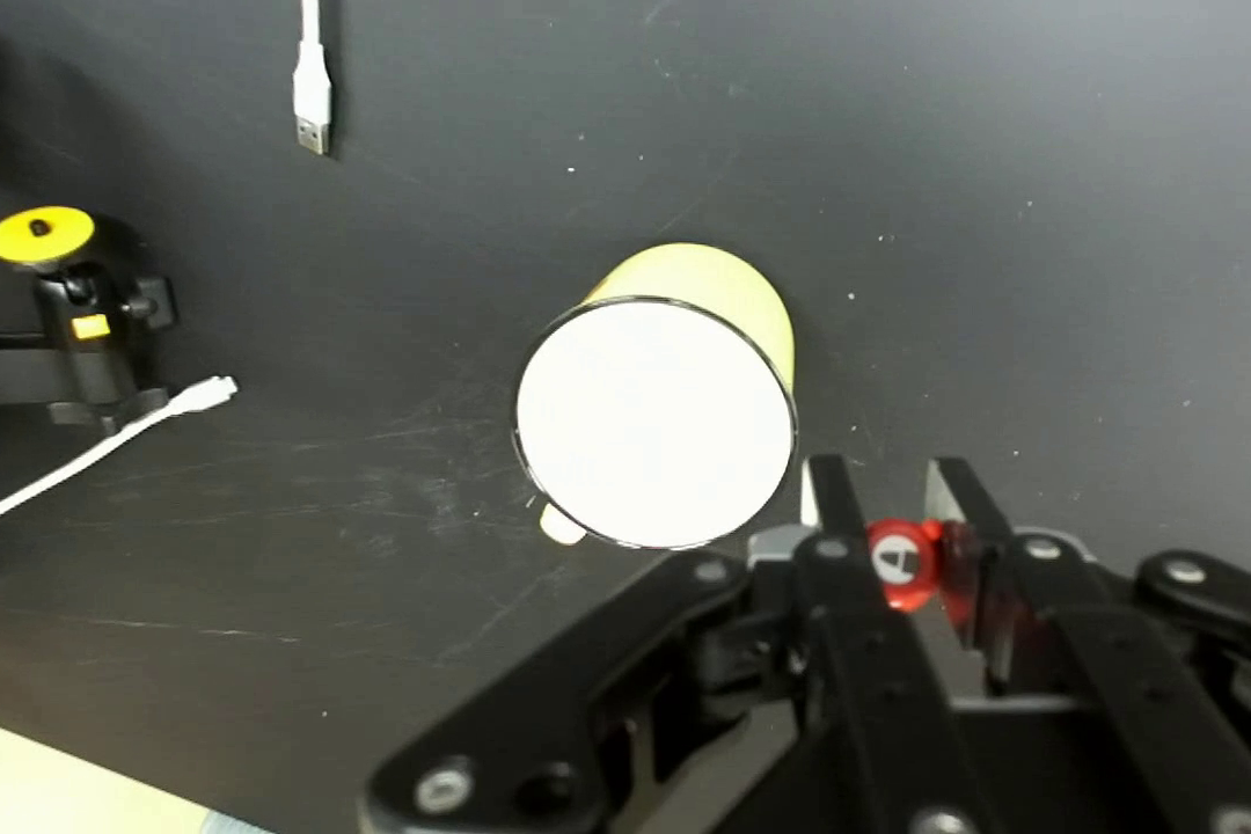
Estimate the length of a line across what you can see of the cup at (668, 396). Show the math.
Actual size ≈ 9.3 cm
Endpoints: (514, 396), (792, 396)
Size in the image = 792 − 514 = 278 px
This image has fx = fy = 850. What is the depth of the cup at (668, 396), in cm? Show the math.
Depth = focal length × actual size ÷ size in the image = 850 × 9.3 ÷ 278 = 28.4 cm
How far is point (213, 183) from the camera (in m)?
0.354
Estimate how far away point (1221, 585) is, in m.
0.116
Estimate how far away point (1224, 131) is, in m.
0.306
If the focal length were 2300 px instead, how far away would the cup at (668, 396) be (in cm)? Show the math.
Depth = focal length × actual size ÷ size in the image = 2300 × 9.3 ÷ 278 = 76.9 cm
